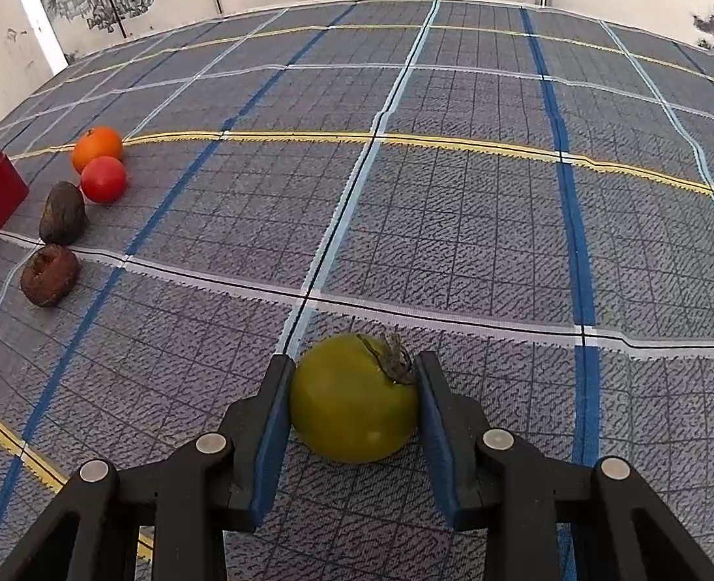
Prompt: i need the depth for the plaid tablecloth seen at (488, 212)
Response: about 6.7 inches

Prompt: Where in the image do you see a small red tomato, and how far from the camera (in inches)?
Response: (104, 179), 8.0 inches

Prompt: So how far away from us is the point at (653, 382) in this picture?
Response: about 4.4 inches

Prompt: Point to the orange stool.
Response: orange stool not found

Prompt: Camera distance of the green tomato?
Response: about 3.9 inches

